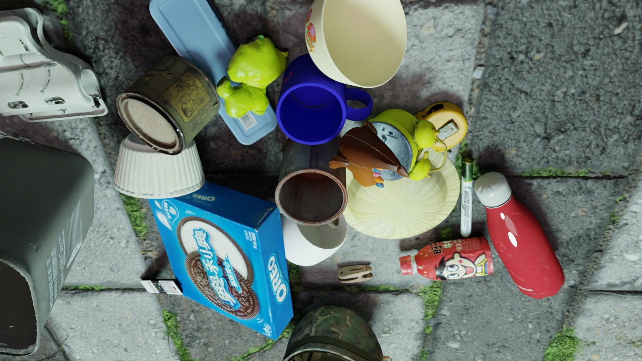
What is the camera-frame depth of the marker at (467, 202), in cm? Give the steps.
Edges: (467, 156), (465, 237)
Physical size across the view ≈ 11.9 cm
Apparent size = √((467 − 465)² + (237 − 156)²) = 81 px
Focal length ≈ 460 px
Depth = focal length × physical size ÷ apparent size = 460 × 11.9 ÷ 81 = 67.6 cm
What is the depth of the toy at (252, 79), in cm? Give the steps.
Edges: (269, 38), (230, 117)
Physical size across the view ≈ 10.3 cm
Apparent size = √((269 − 230)² + (117 − 38)²) = 88 px
Depth = focal length × physical size ÷ apparent size = 460 × 10.3 ÷ 88 = 53.8 cm
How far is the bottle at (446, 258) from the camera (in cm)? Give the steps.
Edges: (400, 266), (491, 255)
Physical size across the view ≈ 14.5 cm
Apparent size = √((491 − 400)² + (266 − 255)²) = 92 px
Depth = focal length × physical size ÷ apparent size = 460 × 14.5 ÷ 92 = 72.5 cm
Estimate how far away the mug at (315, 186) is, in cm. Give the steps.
Edges: (310, 145), (310, 226)
Physical size across the view ≈ 10.7 cm
Apparent size = 226 − 145 = 81 px
Depth = focal length × physical size ÷ apparent size = 460 × 10.7 ÷ 81 = 60.8 cm
